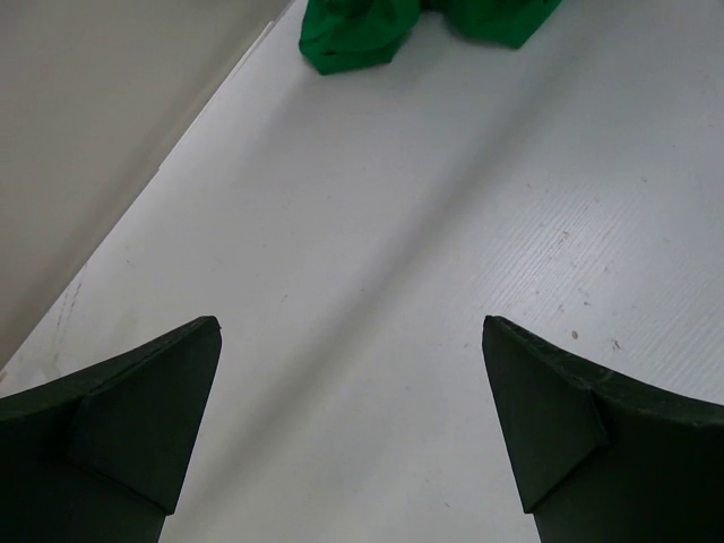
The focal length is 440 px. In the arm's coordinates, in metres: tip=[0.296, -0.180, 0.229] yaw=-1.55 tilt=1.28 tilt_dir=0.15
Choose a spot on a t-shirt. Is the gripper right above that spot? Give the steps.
T-shirt: at (351, 34)
Going straight down, the gripper lands at: (471, 393)
Gap right in the image ≈ -0.075 m
Gap up in the image ≈ 0.345 m
Image right, in the arm's axes = (cos(yaw), sin(yaw)) = (cos(-1.55), sin(-1.55)) = (0.021, -1.000)
Image up, in the arm's axes = (-sin(yaw), cos(yaw)) = (1.000, 0.021)
Move = gap right * image right + gap up * image up = -0.075 * (0.021, -1.000) + 0.345 * (1.000, 0.021) = (0.343, 0.082) m
Goal = tip + move = (0.296, -0.180) + (0.343, 0.082) = (0.639, -0.098) m
Length of the move = sqrt(0.343^2 + 0.082^2) = 0.353 m
Lined up (within 0.02 m)? 0.353 >= 0.02, so no
